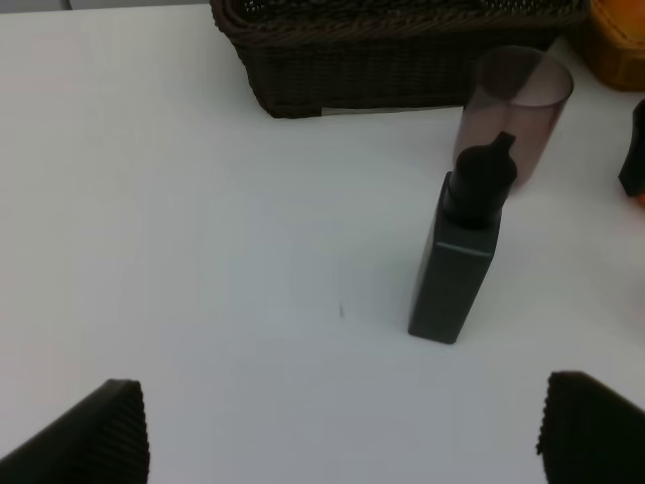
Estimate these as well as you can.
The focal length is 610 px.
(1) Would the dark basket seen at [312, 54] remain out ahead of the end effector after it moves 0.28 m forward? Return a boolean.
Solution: True
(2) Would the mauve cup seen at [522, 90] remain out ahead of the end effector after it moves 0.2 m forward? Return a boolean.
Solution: True
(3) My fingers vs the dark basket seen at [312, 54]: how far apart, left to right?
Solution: Left 1.3 cm.
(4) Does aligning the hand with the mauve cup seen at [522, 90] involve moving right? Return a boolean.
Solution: True
